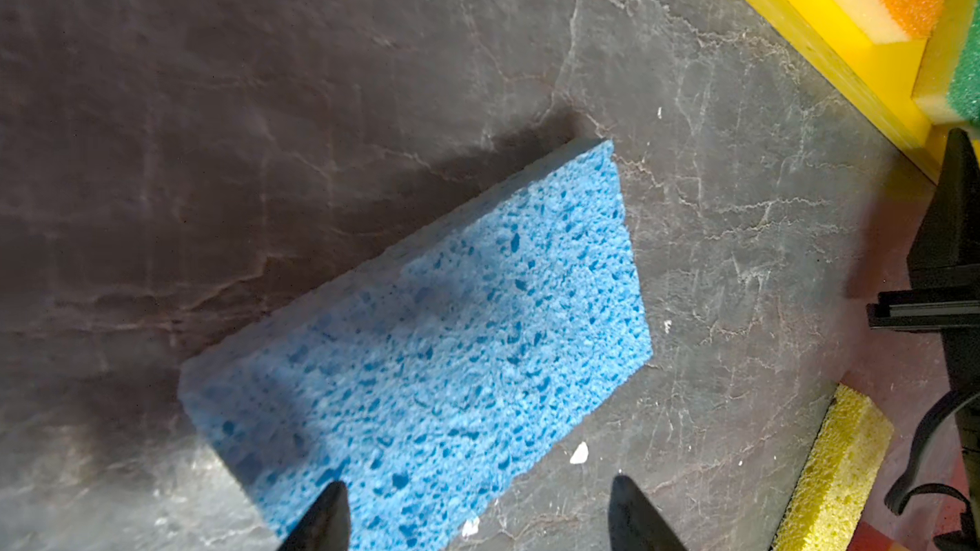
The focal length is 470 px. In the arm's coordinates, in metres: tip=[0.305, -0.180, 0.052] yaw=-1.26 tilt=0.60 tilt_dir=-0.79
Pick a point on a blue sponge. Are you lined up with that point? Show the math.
Blue sponge: at (426, 372)
Spot straight below the gripper: (417, 433)
Gap right in the picture: about 0.003 m
Gap up in the picture: about 0.015 m
Picture right, in the arm's axes = (cos(yaw), sin(yaw)) = (cos(-1.26), sin(-1.26)) = (0.306, -0.952)
Picture up, in the arm's axes = (-sin(yaw), cos(yaw)) = (0.952, 0.306)
Move = gap right * picture right + gap up * picture up = 0.003 * (0.306, -0.952) + 0.015 * (0.952, 0.306) = (0.015, 0.002) m
Goal = tip + move = (0.305, -0.180) + (0.015, 0.002) = (0.320, -0.178) m
Distance to move = sqrt(0.015^2 + 0.002^2) = 0.015 m
Lined up (within 0.02 m)? 0.015 < 0.02, so yes
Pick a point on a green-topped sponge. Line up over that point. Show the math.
Green-topped sponge: at (974, 59)
Spot straight below the gripper: (417, 433)
Gap right in the picture: about 0.295 m
Gap up in the picture: about 0.103 m
Picture right, in the arm's axes = (cos(yaw), sin(yaw)) = (cos(-1.26), sin(-1.26)) = (0.306, -0.952)
Picture up, in the arm's axes = (-sin(yaw), cos(yaw)) = (0.952, 0.306)
Move = gap right * picture right + gap up * picture up = 0.295 * (0.306, -0.952) + 0.103 * (0.952, 0.306) = (0.188, -0.249) m
Goal = tip + move = (0.305, -0.180) + (0.188, -0.249) = (0.493, -0.429) m
Distance to move = sqrt(0.188^2 + (-0.249)^2) = 0.312 m
Lined up to begin with (within 0.02 m)? 0.312 >= 0.02, so no
